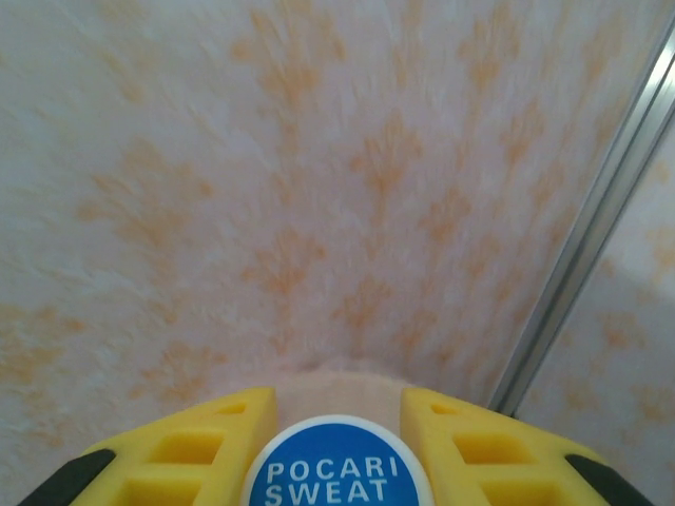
Need depth of the spot at [82, 213] from the camera. (Unit: cm) Reply in plain English.
The camera is separated from the spot at [82, 213] by 17.4 cm.
How far away does the spot at [129, 441] sit from the point where this was shot in cm? Reply in plain English.
The spot at [129, 441] lies at roughly 6.7 cm from the camera.
Would the blue cap located at [336, 480] be more than 14 cm from the camera in this shot?
No.
depth from camera for the spot at [533, 408]
(Unit: cm) Reply in plain English.
The estimated depth of the spot at [533, 408] from the camera is 64.1 cm.
